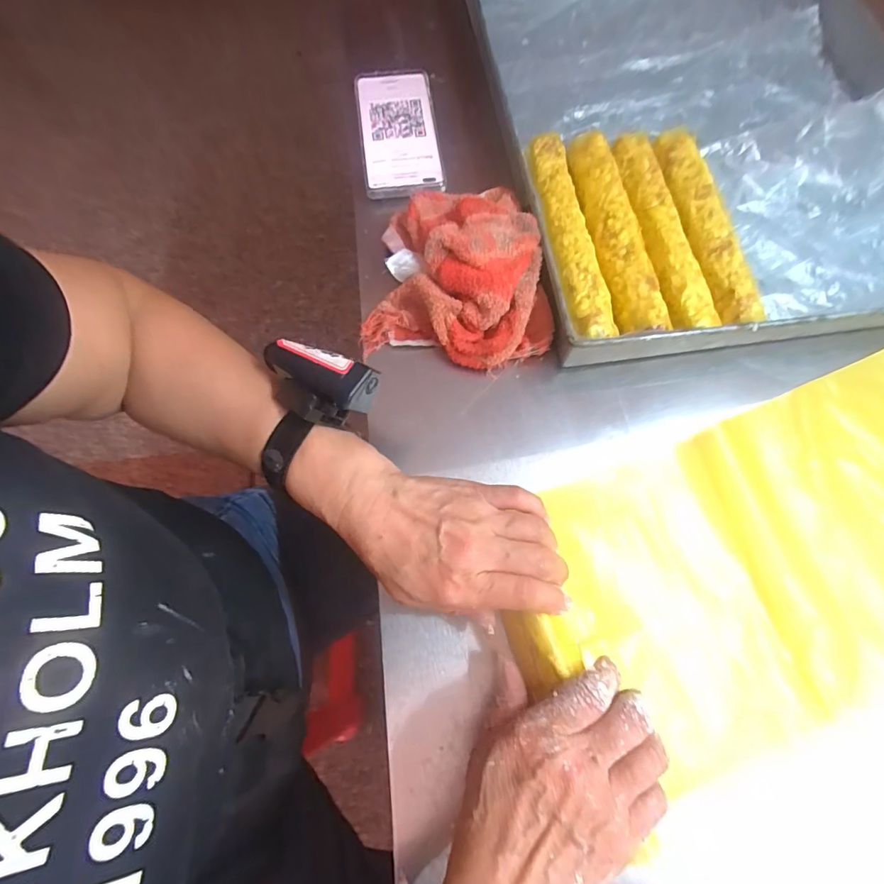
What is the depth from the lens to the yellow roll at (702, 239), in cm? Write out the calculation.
Opposite edges: (669, 131), (745, 323)
Physical span parallel to the image plane ≈ 18.5 cm
Span in pixels = √((745 − 669)² + (323 − 131)²) = 206 px
Focal length ≈ 470 px
Depth = focal length × physical span ÷ span in pixels = 470 × 18.5 ÷ 206 = 42.2 cm
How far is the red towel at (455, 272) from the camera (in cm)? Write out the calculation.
Opposite edges: (360, 328), (553, 328)
Physical span parallel to the image plane ≈ 16.0 cm
Span in pixels = 553 − 360 = 193 px
Depth = focal length × physical span ÷ span in pixels = 470 × 16.0 ÷ 193 = 39.0 cm
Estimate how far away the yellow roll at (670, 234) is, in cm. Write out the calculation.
Opposite edges: (628, 134), (698, 328)
Physical span parallel to the image plane ≈ 18.4 cm
Span in pixels = √((698 − 628)² + (328 − 134)²) = 206 px
Depth = focal length × physical span ÷ span in pixels = 470 × 18.4 ÷ 206 = 42.0 cm
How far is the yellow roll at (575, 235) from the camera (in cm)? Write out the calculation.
Opposite edges: (537, 135), (599, 338)
Physical span parallel to the image plane ≈ 18.6 cm
Span in pixels = √((599 − 537)² + (338 − 135)²) = 212 px
Depth = focal length × physical span ÷ span in pixels = 470 × 18.6 ÷ 212 = 41.2 cm
